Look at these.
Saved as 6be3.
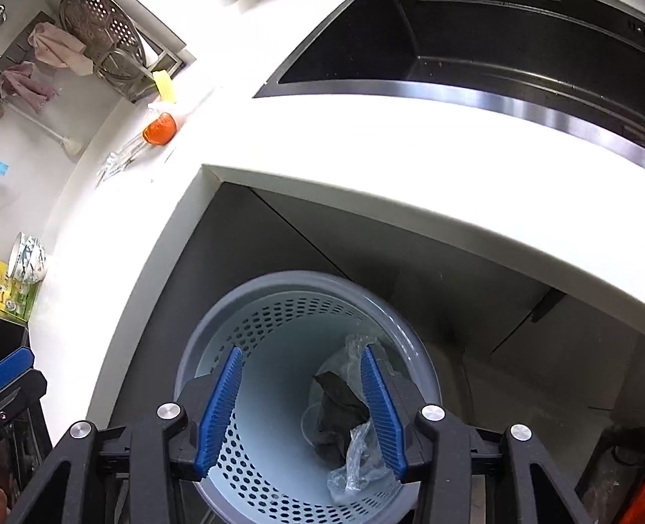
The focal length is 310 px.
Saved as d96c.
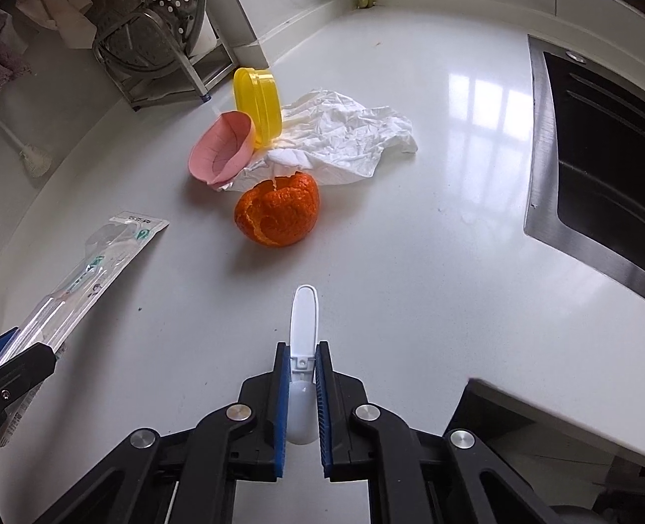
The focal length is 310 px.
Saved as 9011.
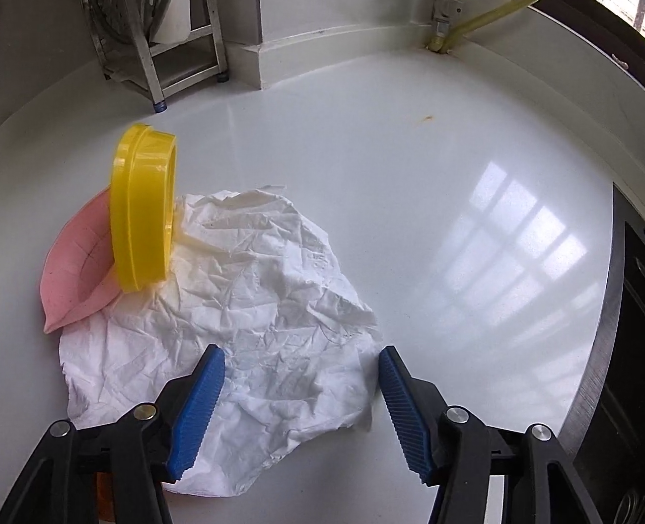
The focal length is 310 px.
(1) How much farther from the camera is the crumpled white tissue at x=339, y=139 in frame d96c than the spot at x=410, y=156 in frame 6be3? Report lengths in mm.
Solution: 41
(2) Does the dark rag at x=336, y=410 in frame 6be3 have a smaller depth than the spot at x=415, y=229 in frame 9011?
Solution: no
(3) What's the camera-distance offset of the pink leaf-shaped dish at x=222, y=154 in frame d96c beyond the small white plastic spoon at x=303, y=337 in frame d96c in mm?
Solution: 130
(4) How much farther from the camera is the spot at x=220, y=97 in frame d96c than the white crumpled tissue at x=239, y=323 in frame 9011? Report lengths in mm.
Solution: 218
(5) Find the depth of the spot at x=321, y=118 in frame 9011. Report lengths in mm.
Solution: 220
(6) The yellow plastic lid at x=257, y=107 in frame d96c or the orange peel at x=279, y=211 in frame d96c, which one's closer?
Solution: orange peel
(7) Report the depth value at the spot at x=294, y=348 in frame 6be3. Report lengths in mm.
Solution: 413
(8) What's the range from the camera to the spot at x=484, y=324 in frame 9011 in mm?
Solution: 138
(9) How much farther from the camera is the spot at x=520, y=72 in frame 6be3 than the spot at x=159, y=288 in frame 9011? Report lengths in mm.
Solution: 264
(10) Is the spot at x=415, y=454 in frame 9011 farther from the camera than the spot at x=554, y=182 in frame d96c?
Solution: no
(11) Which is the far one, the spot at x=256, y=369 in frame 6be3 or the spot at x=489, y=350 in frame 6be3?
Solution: spot at x=489, y=350 in frame 6be3
